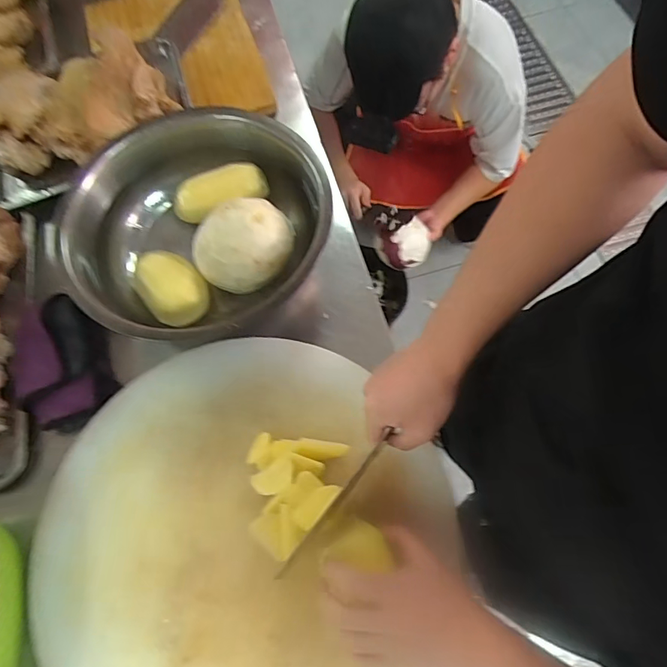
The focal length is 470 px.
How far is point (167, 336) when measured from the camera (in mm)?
538

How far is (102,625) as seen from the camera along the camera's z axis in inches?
18.91

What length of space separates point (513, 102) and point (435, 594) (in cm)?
96.3

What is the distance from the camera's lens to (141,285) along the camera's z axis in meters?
0.619

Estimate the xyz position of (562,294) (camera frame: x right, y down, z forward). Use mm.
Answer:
(208, -35, 424)

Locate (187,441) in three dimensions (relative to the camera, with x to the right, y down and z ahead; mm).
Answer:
(-174, 129, 555)

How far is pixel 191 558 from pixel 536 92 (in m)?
2.132

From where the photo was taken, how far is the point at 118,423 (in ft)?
1.826

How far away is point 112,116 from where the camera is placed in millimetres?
690

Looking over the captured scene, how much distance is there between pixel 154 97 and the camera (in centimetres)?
69.0

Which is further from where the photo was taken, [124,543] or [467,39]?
[467,39]

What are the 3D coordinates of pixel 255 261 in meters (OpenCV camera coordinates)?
(-0.099, -0.091, 0.590)

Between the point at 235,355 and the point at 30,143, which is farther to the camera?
the point at 30,143

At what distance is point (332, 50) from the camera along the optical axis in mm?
1053

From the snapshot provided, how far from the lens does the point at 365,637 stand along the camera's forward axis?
404 millimetres

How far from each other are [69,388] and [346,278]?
1.295 ft

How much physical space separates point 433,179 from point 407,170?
8.1 centimetres

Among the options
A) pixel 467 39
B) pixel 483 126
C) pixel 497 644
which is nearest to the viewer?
pixel 497 644

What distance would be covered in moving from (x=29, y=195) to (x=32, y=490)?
0.466 metres

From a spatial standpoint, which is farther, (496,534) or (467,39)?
(467,39)

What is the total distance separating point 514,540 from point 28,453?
1.943 ft

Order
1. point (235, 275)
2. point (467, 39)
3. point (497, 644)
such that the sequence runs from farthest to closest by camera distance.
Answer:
point (467, 39) → point (235, 275) → point (497, 644)

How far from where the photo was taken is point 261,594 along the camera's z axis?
0.494 metres
